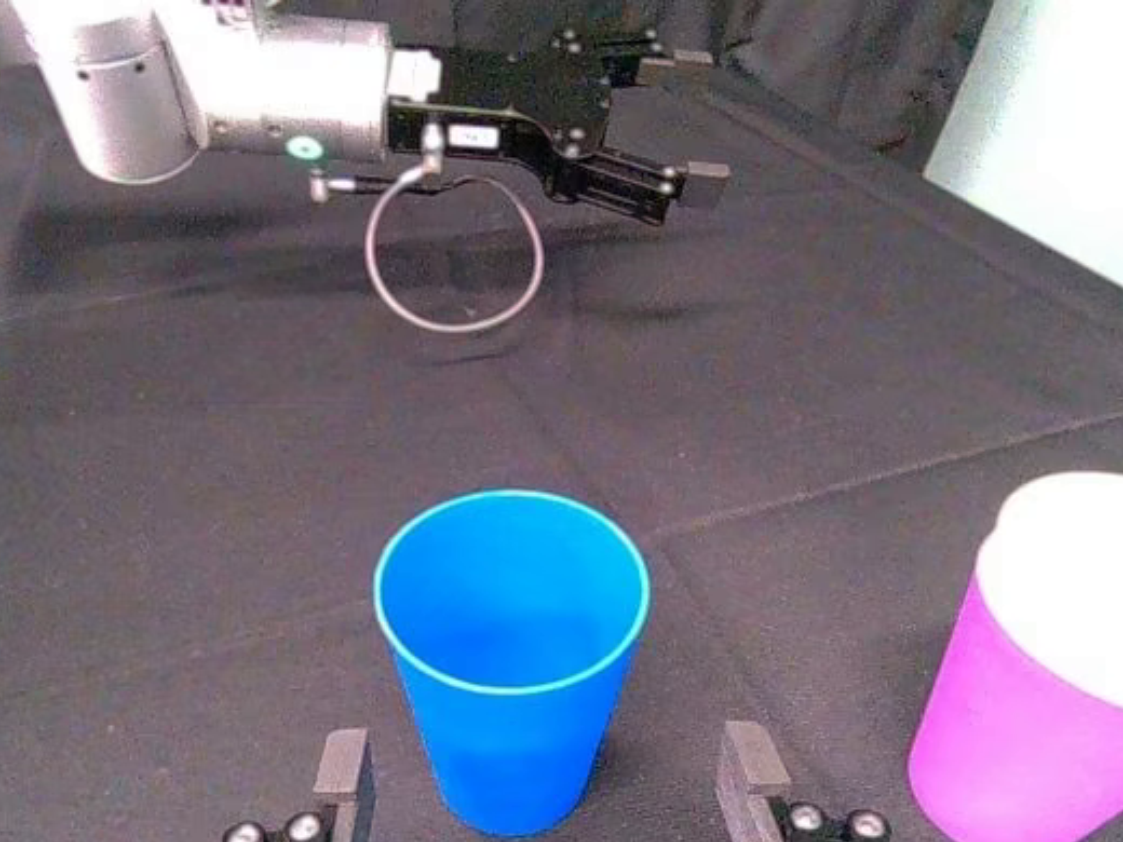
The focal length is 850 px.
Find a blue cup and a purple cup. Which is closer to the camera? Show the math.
Blue cup: at (510, 659), depth: about 25.4 cm
Purple cup: at (1044, 745), depth: about 19.0 cm
Depths: 19.0 < 25.4
Closer to the camera: purple cup
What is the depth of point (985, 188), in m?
0.858
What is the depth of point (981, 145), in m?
0.850
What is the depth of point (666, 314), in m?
0.450
